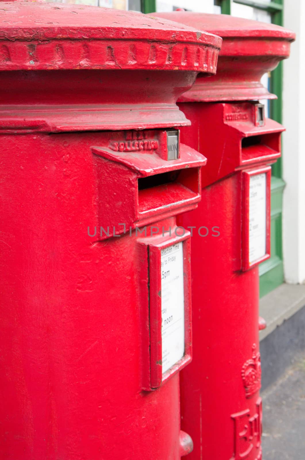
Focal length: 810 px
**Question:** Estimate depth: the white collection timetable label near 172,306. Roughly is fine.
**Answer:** 163 cm

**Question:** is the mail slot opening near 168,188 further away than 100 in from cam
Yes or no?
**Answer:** no

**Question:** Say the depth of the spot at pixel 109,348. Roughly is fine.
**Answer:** 153 cm

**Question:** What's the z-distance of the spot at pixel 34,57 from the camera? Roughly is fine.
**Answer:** 137 cm

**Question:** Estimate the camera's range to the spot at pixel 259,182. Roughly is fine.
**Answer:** 225 cm

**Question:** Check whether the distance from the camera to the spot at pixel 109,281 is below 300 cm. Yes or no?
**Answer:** yes

